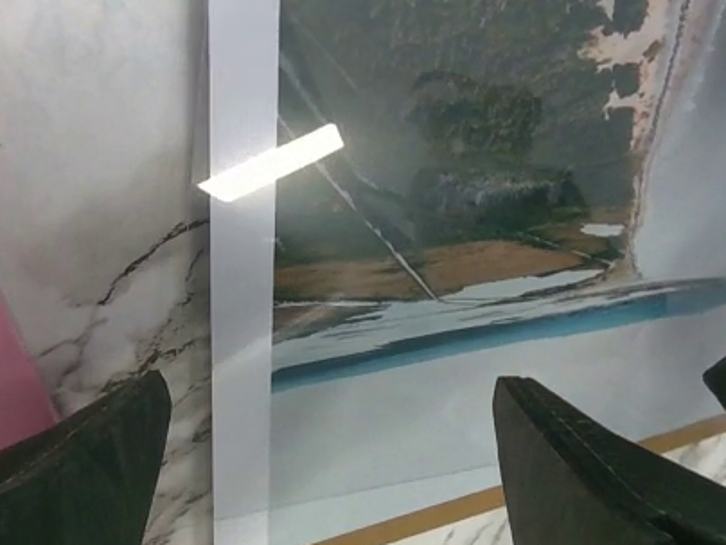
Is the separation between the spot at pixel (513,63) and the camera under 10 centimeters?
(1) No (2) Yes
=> (1) No
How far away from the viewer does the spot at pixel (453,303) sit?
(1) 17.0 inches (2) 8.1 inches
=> (2) 8.1 inches
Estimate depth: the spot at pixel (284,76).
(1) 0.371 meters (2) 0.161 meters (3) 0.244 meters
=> (2) 0.161 meters
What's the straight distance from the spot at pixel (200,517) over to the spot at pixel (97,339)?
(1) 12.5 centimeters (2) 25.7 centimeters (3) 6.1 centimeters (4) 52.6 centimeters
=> (3) 6.1 centimeters
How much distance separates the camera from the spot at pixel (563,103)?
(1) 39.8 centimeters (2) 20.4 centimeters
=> (2) 20.4 centimeters
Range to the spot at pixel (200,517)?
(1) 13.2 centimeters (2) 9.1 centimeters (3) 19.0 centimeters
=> (3) 19.0 centimeters
